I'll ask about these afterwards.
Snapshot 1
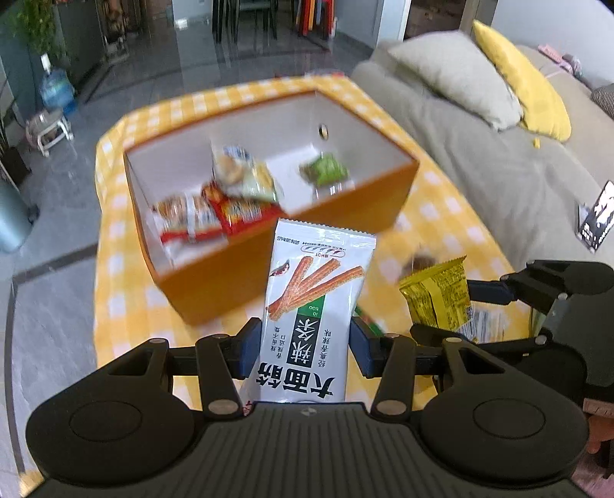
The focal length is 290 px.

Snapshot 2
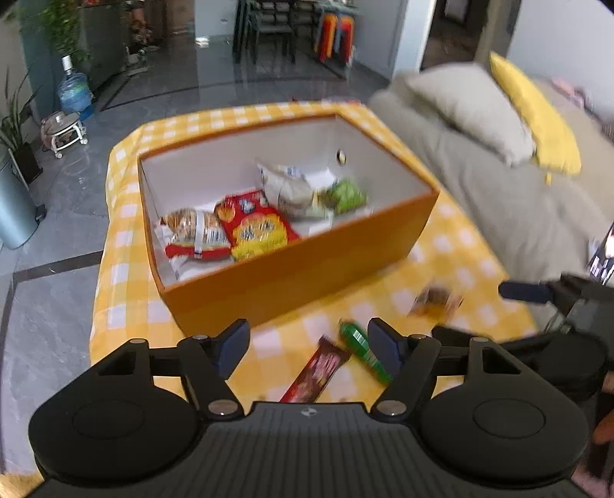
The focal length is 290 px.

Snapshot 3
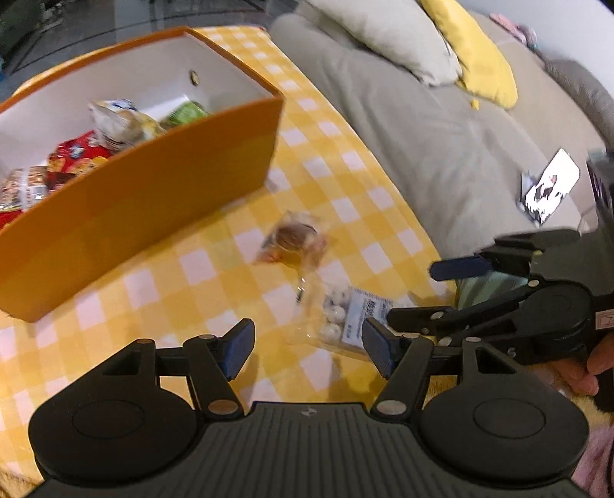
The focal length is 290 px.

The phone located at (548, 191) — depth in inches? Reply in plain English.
The phone located at (548, 191) has a depth from the camera of 15.8 inches.

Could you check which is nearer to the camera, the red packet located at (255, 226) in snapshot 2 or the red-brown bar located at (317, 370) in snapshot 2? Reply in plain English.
Looking at the red packet located at (255, 226) in snapshot 2 and the red-brown bar located at (317, 370) in snapshot 2, what sits nearer the lens is the red-brown bar.

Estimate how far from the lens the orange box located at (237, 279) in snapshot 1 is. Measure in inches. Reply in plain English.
The z-distance from the camera to the orange box located at (237, 279) in snapshot 1 is 10.2 inches.

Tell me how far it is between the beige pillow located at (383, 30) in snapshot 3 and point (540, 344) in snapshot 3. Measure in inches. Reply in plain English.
The beige pillow located at (383, 30) in snapshot 3 and point (540, 344) in snapshot 3 are 28.9 inches apart.

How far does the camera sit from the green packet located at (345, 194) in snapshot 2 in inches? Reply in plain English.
Seen from the camera, the green packet located at (345, 194) in snapshot 2 lies at a depth of 15.2 inches.

